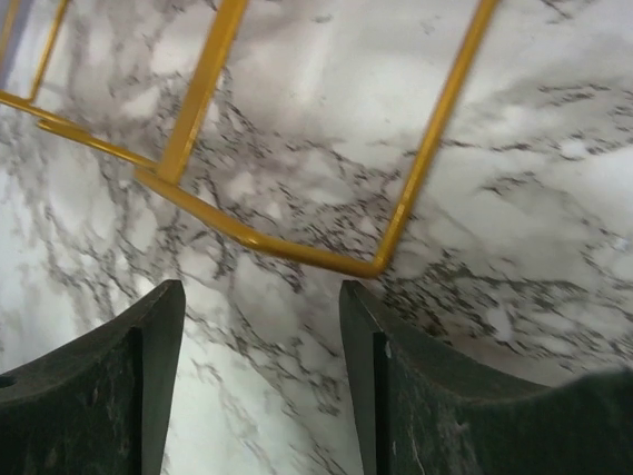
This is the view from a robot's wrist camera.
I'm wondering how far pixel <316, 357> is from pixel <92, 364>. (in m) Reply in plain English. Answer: My estimate is 0.089 m.
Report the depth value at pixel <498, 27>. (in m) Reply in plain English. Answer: Close to 0.141 m.
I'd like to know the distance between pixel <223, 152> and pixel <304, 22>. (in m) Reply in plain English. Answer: My estimate is 0.062 m.
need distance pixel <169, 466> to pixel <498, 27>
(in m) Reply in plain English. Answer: About 0.198 m.
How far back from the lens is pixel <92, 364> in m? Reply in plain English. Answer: Maybe 0.081 m.
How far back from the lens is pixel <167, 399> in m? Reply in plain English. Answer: 0.124 m from the camera.
